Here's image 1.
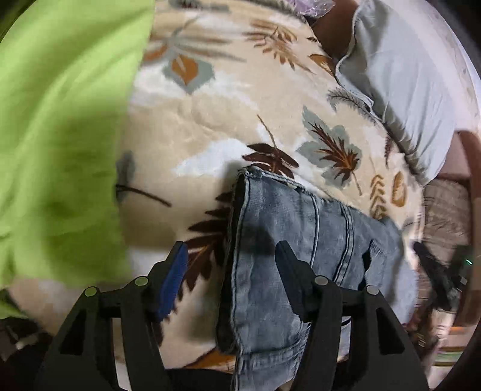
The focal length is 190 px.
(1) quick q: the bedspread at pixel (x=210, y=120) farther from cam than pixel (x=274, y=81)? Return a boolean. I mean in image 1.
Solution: False
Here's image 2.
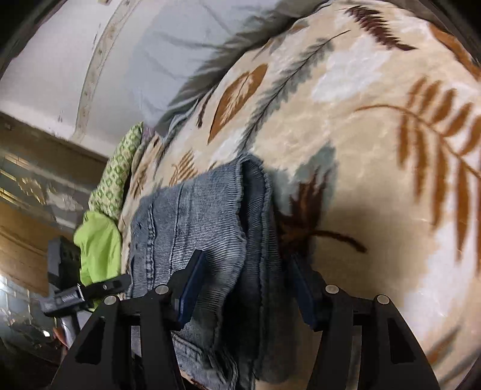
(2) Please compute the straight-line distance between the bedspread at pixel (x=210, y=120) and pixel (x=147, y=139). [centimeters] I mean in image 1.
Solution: 5.9 centimetres or so.
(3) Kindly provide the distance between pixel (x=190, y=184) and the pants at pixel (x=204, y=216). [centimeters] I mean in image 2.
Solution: Roughly 4.0 centimetres.
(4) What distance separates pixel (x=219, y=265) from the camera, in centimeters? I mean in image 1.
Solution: I'd say 14.0 centimetres.
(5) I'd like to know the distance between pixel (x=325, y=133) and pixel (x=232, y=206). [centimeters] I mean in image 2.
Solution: They're about 9.5 centimetres apart.
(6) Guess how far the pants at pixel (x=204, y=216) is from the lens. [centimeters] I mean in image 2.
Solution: Close to 13.7 centimetres.
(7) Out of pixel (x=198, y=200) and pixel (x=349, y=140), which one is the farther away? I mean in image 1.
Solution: My answer is pixel (x=349, y=140).
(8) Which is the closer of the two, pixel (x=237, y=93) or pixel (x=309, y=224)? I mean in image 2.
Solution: The nearer one is pixel (x=309, y=224).
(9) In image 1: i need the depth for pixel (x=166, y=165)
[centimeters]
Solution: Depth: 13.7 centimetres.
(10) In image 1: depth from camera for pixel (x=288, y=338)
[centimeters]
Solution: 11.3 centimetres from the camera.
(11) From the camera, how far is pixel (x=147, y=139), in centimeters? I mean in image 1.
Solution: I'd estimate 13.3 centimetres.
